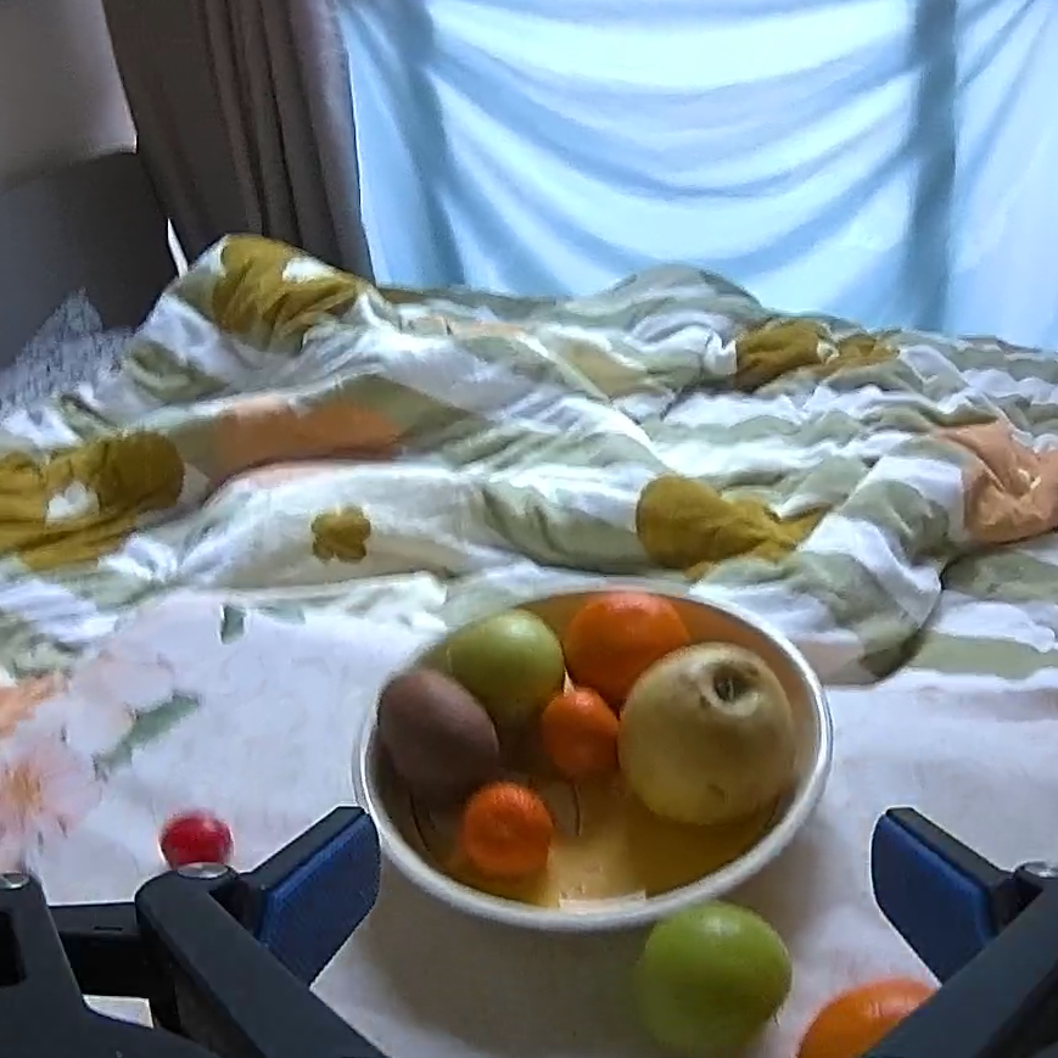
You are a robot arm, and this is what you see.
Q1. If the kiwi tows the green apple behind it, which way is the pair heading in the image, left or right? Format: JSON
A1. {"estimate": "left"}

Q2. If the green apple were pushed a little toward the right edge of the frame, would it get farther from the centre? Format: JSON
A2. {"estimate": "yes"}

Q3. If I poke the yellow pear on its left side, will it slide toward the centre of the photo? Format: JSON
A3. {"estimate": "no"}

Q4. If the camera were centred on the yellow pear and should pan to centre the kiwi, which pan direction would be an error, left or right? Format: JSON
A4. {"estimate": "right"}

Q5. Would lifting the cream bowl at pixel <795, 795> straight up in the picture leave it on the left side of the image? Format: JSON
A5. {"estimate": "no"}

